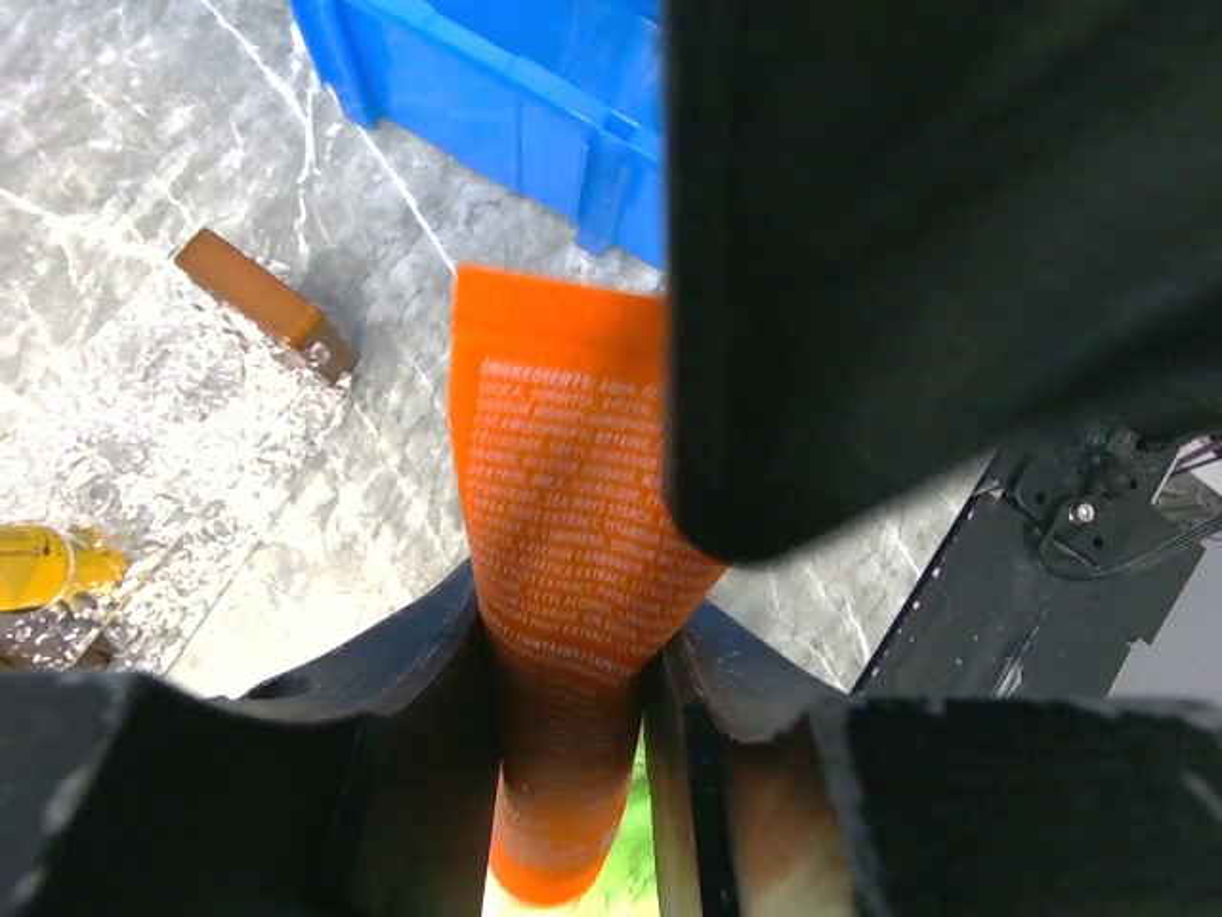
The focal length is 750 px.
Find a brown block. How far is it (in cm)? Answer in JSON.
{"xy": [205, 258], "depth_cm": 28.7}
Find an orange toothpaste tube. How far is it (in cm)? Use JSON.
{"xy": [587, 574], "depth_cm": 9.0}
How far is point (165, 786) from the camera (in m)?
0.04
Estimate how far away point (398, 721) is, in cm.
6.3
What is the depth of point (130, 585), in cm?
34.2
